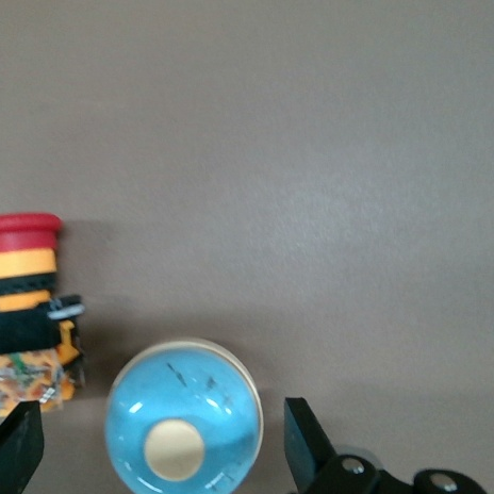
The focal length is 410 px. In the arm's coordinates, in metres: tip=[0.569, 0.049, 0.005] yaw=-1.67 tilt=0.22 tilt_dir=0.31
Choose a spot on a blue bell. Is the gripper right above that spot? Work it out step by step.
Blue bell: pixel (183, 429)
Spot straight below the gripper: (162, 407)
Offset right in the picture: about 0.010 m
Offset up in the picture: about -0.003 m
Picture right, in the arm's axes = (cos(yaw), sin(yaw)) = (cos(-1.67), sin(-1.67)) = (-0.099, -0.995)
Picture up, in the arm's axes = (-sin(yaw), cos(yaw)) = (0.995, -0.099)
Move = offset right * picture right + offset up * picture up = 0.010 * (-0.099, -0.995) + (-0.003) * (0.995, -0.099) = (-0.004, -0.010) m
New position = tip + move = (0.569, 0.049) + (-0.004, -0.010) = (0.565, 0.039) m
Length of the move = sqrt((-0.004)^2 + (-0.010)^2) = 0.011 m
Lined up (within 0.02 m)? 0.011 < 0.02, so yes
